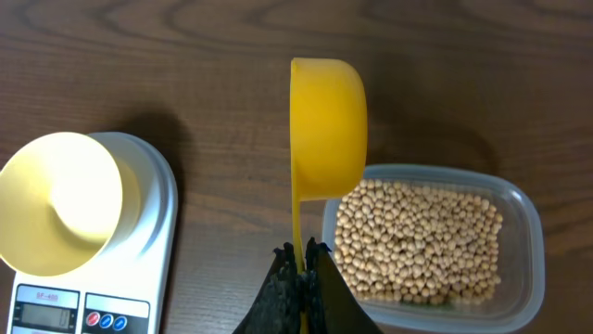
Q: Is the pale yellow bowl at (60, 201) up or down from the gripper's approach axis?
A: Shift down.
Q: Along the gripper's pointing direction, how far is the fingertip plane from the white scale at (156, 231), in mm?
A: Around 163 mm forward.
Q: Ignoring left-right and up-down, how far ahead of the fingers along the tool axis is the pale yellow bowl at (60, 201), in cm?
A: It's 17.2 cm.
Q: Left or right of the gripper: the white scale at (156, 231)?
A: That's left.
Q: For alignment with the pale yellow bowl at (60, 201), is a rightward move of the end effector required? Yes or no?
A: no
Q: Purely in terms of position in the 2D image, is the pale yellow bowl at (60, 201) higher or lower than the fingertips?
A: The pale yellow bowl at (60, 201) is higher in the 2D image.
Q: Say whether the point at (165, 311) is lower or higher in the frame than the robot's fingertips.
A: The point at (165, 311) is lower in the frame.
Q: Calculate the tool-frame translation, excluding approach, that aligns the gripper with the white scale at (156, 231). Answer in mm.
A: It's 133 mm left and 106 mm down.
